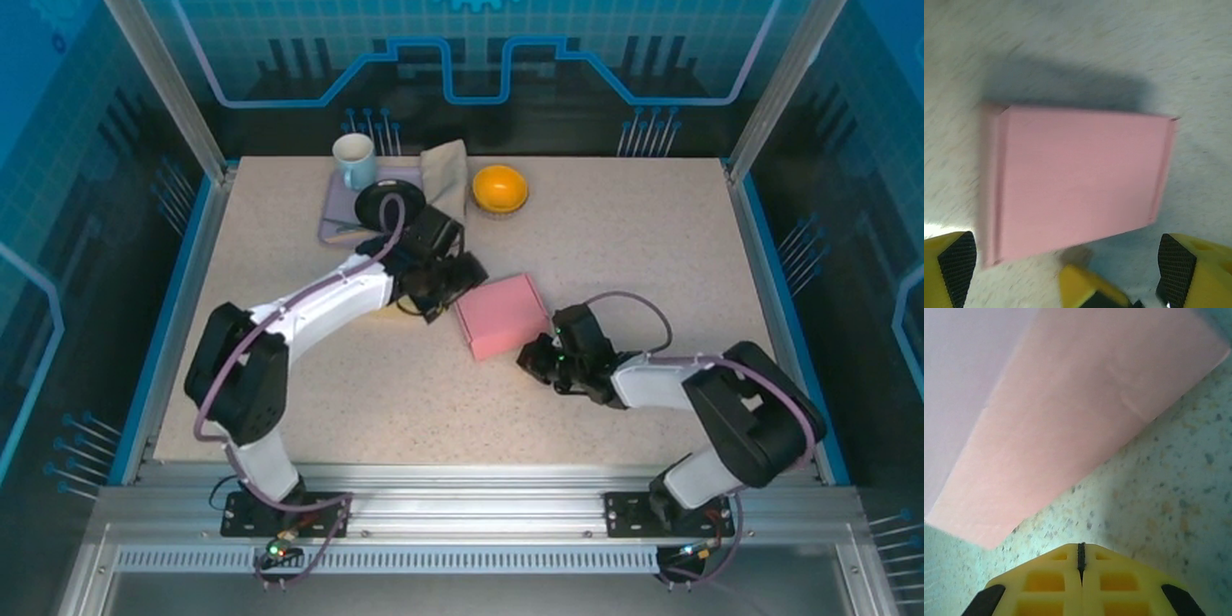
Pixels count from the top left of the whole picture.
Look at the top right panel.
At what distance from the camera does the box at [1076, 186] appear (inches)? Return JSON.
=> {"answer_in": 7.0}
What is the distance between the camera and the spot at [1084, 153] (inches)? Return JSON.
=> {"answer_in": 6.8}
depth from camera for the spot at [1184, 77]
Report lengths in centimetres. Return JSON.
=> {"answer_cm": 27.1}
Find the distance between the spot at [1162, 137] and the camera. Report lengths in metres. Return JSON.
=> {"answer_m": 0.212}
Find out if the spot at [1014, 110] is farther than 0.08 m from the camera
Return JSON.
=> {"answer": true}
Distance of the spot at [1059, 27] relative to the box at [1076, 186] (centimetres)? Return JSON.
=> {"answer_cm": 11.7}
